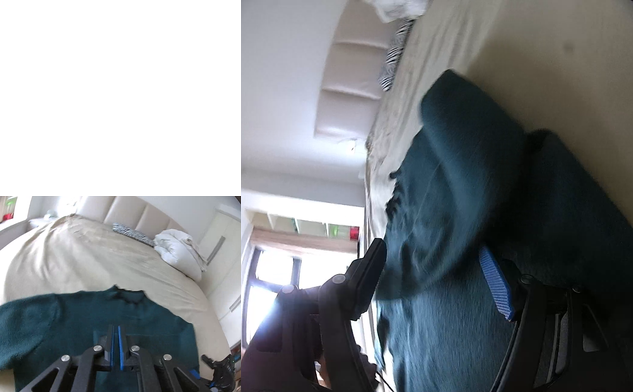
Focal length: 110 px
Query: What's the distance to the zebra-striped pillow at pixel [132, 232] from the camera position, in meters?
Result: 1.112m
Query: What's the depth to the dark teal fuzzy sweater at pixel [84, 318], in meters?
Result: 0.190m
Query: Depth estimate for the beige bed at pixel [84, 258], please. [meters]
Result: 0.367m
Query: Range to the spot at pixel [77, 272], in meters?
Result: 0.296m
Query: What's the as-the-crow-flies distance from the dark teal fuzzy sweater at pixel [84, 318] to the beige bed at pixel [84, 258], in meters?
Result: 0.263m
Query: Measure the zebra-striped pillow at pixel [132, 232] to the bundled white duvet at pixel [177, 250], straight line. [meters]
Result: 0.571m
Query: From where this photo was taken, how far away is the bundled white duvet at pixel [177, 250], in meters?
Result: 0.860m
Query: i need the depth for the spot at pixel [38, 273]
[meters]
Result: 0.220m
